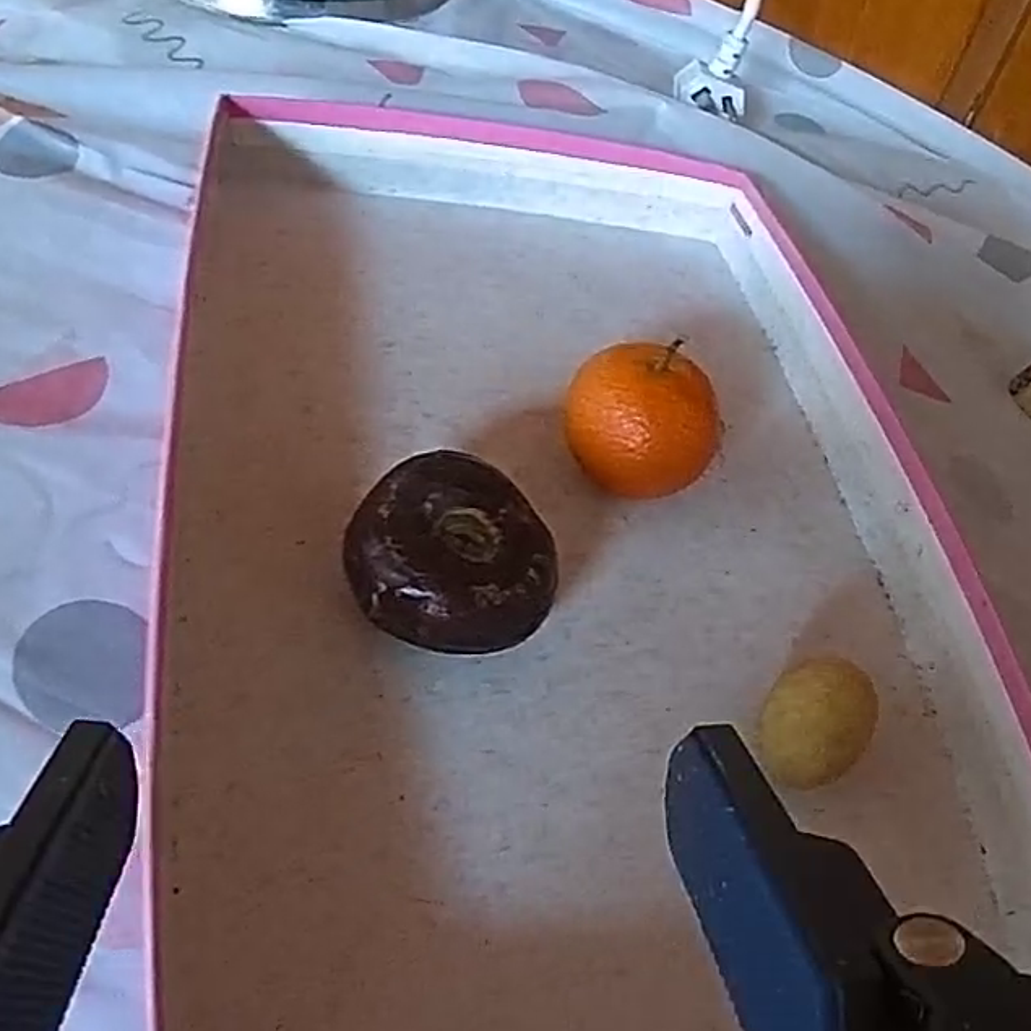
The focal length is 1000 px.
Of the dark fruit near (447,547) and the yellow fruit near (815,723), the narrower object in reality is the yellow fruit.
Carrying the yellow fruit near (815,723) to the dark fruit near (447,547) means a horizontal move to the left in the frame.
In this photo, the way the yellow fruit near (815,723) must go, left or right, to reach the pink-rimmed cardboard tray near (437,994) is left.
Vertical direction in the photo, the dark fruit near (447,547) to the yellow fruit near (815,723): down.
